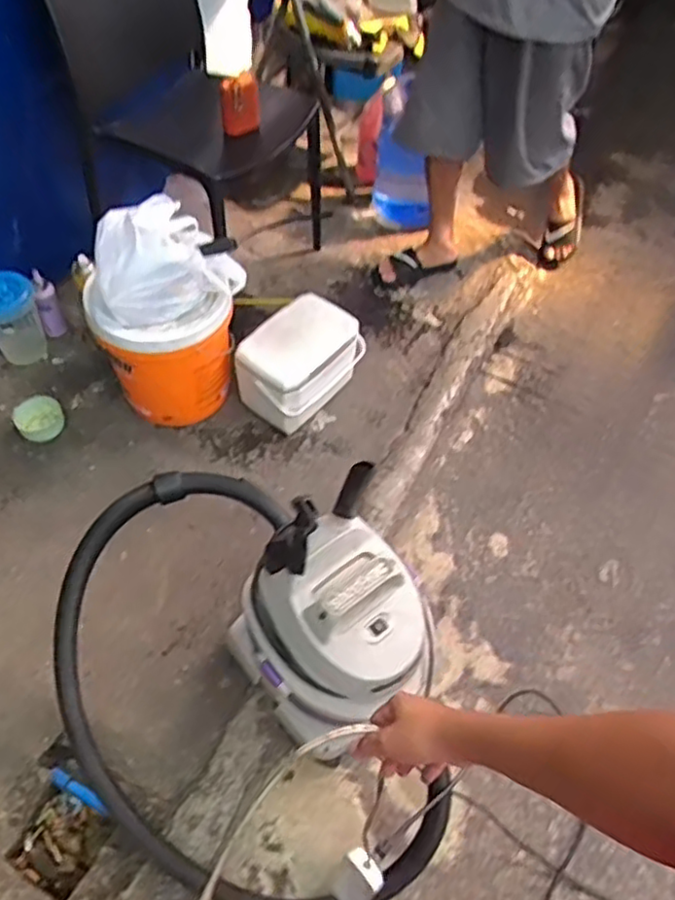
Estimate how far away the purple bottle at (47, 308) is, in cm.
172.4
